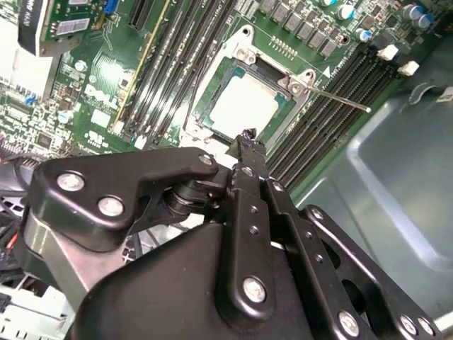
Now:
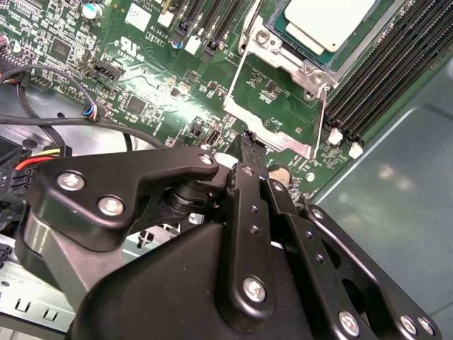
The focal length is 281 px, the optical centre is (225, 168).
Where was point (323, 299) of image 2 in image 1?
on the gripper
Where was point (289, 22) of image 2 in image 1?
[213, 122]
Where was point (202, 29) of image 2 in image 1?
[149, 126]
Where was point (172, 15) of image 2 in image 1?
[123, 123]
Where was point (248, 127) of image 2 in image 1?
hidden
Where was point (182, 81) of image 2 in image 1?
hidden
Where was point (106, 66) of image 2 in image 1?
[80, 151]
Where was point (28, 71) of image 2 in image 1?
[21, 157]
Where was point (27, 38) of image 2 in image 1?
[19, 133]
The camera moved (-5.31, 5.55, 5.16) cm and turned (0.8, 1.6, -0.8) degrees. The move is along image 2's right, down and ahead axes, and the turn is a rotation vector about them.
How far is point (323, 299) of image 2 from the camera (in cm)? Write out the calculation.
In image 1: it moves with the camera, so can't triangulate
Depth by eye ≈ 7.0 cm
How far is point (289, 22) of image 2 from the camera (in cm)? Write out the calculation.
In image 1: (213, 122)
Lens distortion: small
With the camera's turn undone = (213, 122) rotated by (-0.8, -1.6, 0.8) degrees = (206, 126)
Parallax in y = 126 - 22 = 104 px
Pixels from centre = 126 - 168 = -42 px
Depth = (focal length × move down - pixels from centre × move ahead) / parallax = (281 × 5.55 - (-42) × 5.16) / 104 = (1559.55 - (-216.72)) / 104 = 1776.27 / 104 = 17.1 cm
